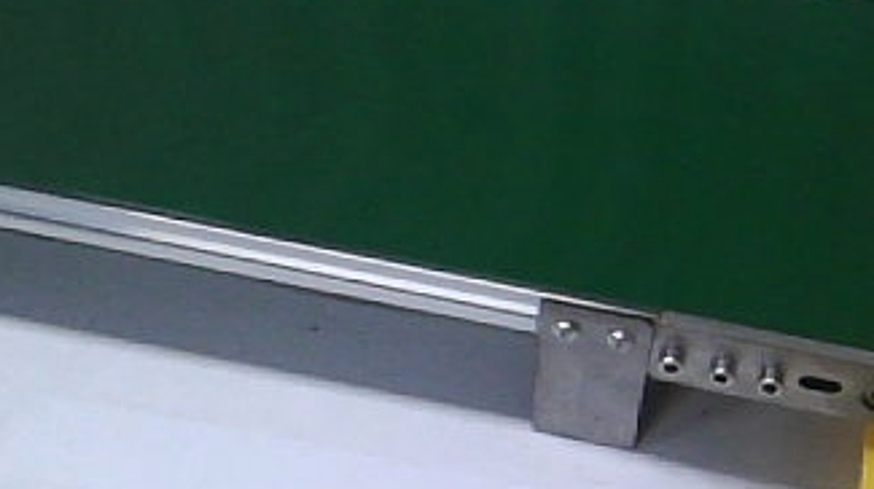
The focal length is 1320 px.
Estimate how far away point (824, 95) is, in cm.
42.5
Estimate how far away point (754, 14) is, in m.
0.44
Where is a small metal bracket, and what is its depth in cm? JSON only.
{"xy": [590, 350], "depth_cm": 38.4}
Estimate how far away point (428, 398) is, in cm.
43.3
